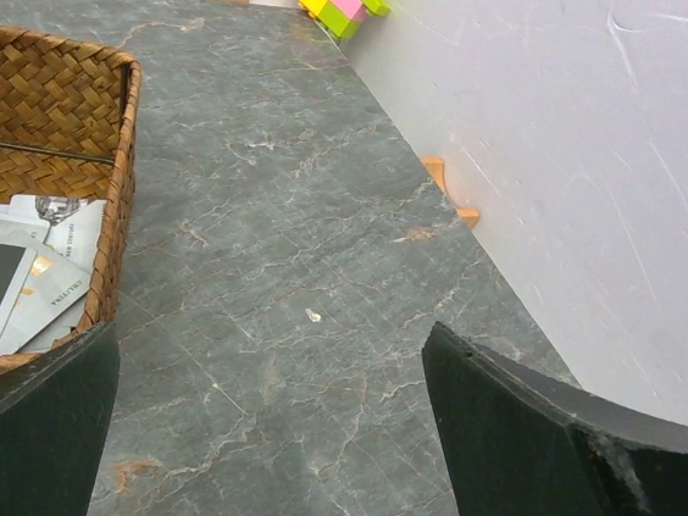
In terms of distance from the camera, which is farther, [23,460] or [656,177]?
[656,177]

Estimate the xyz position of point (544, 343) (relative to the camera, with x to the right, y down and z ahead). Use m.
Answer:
(0.121, 0.052, 0.337)

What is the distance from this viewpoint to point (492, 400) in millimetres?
106

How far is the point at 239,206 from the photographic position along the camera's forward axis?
1.078ft

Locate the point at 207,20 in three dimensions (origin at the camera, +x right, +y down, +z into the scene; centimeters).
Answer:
(-12.6, -21.9, 47.7)

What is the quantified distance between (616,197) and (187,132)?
0.917ft

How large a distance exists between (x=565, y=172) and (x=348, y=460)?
9.75 inches

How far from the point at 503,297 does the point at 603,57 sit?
0.158 meters

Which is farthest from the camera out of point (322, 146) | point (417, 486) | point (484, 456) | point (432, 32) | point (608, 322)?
point (432, 32)

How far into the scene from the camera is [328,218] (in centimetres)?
34.9

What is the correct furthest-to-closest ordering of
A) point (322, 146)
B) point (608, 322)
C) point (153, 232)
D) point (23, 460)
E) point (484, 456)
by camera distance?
1. point (322, 146)
2. point (608, 322)
3. point (153, 232)
4. point (484, 456)
5. point (23, 460)

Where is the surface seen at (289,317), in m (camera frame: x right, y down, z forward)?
(-0.030, 0.032, 0.284)

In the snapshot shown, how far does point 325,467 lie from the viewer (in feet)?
0.773

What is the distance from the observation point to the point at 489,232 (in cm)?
43.9

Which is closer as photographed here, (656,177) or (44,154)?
(44,154)

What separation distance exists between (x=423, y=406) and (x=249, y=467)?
9.8 centimetres

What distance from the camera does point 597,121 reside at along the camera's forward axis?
353mm

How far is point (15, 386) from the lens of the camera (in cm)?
8.8

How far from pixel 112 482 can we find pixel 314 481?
0.280ft

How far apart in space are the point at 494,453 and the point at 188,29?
455 millimetres

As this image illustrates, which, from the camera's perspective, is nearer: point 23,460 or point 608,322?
point 23,460

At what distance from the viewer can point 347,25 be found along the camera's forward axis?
52.9cm

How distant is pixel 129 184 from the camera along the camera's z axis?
0.257 meters
